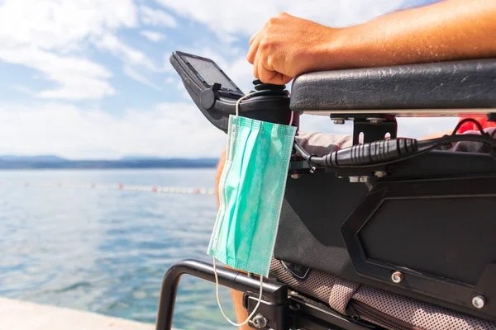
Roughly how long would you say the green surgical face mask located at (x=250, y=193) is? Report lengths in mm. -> 171 mm
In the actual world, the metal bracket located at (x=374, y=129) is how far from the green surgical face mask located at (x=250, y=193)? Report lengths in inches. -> 6 in
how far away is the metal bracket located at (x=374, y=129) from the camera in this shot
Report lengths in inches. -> 31 in
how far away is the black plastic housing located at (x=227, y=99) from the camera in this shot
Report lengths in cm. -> 92 cm
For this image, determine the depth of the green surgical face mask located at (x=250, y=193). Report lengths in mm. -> 832 mm
